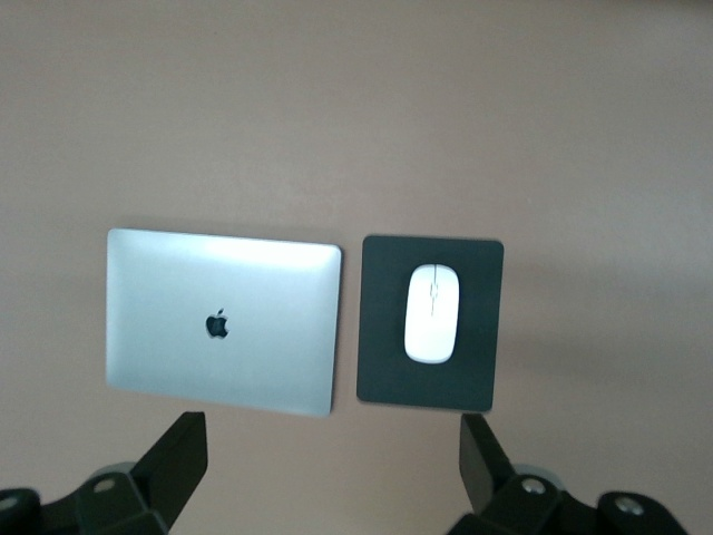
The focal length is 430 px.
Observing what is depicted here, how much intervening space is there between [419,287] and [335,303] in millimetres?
102

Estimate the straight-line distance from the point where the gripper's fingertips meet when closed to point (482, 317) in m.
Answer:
0.378

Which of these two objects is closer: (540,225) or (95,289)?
(540,225)

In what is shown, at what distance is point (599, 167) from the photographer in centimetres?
47.9

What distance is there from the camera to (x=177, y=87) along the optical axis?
52.9cm

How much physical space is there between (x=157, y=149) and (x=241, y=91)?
129 mm

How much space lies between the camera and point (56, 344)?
58.1 cm

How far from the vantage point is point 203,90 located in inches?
20.70

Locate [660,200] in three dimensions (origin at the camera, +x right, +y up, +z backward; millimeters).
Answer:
(333, 80, -475)

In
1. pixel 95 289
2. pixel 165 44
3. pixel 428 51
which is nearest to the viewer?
pixel 428 51

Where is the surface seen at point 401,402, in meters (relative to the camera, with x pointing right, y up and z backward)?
(0.051, -0.161, -0.531)

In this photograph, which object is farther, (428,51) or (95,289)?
(95,289)

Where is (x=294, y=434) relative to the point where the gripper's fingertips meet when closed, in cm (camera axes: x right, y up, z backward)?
(-7.3, -14.5, -38.7)

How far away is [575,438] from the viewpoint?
50.9cm

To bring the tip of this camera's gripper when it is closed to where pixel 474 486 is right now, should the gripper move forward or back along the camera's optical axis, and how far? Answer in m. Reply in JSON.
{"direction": "back", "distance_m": 0.030}

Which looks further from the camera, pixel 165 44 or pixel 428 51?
pixel 165 44

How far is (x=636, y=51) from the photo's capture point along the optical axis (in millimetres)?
465

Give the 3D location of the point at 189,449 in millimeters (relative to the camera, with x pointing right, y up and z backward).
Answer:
(-54, -56, -136)

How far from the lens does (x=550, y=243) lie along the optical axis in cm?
49.3

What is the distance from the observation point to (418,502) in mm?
540

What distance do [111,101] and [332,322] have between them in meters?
0.394

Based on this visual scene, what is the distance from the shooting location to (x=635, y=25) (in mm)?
463

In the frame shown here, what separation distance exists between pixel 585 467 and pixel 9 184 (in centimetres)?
81.6

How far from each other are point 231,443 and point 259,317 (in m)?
0.176

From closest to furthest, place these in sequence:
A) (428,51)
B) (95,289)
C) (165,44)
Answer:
1. (428,51)
2. (165,44)
3. (95,289)

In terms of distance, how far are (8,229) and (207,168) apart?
0.295m

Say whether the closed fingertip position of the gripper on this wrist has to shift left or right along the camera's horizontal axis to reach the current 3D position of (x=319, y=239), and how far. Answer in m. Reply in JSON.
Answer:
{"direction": "left", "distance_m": 0.039}
